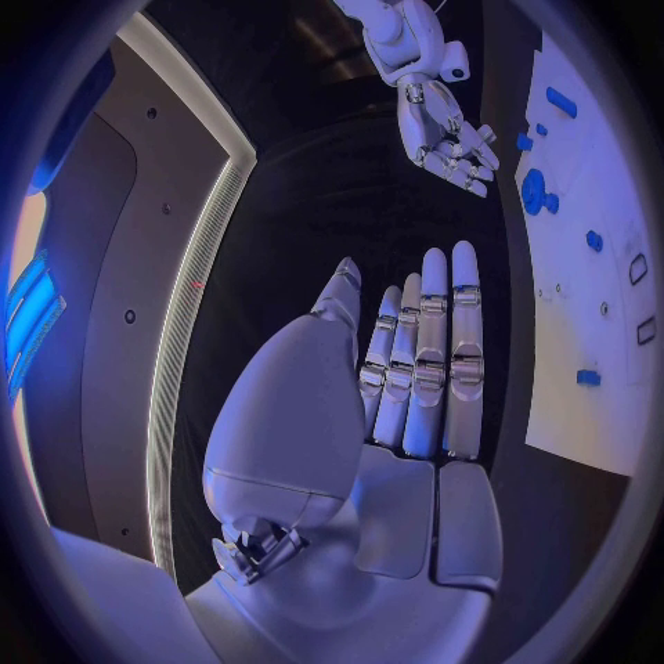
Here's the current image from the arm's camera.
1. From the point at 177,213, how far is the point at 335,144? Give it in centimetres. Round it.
103 cm
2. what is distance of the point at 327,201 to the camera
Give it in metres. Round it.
0.74 m
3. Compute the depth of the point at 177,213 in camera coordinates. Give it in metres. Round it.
0.87 m
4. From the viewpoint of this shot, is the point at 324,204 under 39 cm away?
no
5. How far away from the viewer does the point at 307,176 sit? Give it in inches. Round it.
33 in
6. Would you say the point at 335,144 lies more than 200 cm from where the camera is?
no
